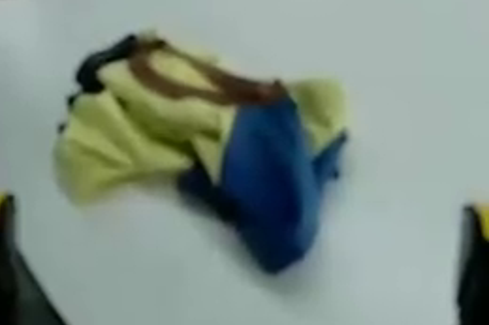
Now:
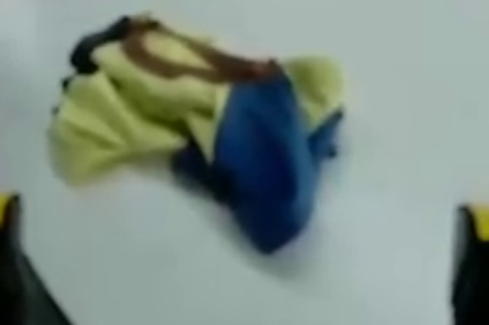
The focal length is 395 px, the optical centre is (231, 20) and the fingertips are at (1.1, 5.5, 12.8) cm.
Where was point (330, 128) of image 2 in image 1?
[334, 151]
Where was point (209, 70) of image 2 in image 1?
[215, 92]
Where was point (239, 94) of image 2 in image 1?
[245, 117]
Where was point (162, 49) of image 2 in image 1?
[168, 69]
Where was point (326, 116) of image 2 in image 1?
[330, 139]
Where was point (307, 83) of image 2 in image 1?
[312, 106]
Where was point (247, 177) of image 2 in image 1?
[252, 199]
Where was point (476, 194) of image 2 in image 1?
[481, 197]
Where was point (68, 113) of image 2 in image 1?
[74, 131]
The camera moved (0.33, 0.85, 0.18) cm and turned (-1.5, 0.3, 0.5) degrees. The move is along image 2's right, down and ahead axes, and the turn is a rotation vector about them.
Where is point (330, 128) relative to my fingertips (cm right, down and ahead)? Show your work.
In image 1: (334, 151)
Lens distortion: too large to triangulate
Estimated depth: about 25.6 cm
Right of the camera: about 6.7 cm
Down from the camera: about 7.4 cm
From the fingertips = (right, down, depth) - fingertips = (6.7, 7.4, 25.6) - (1.1, 5.5, 12.8) = (5.6, 1.9, 12.8) cm
Between the fingers? no
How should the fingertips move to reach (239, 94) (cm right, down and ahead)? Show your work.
In image 1: (245, 117)
Lens distortion: too large to triangulate
Estimated depth: about 26.8 cm
Right of the camera = (x - centre x) * depth / focal length = (239 - 231) * 26.8 / 395 = 0.5 cm
Down from the camera = (y - centre y) * depth / focal length = (94 - 20) * 26.8 / 395 = 5.0 cm
From the fingertips = (right, down, depth) - fingertips = (0.5, 5.0, 26.8) - (1.1, 5.5, 12.8) = (-0.6, -0.5, 14.0) cm
Between the fingers? no
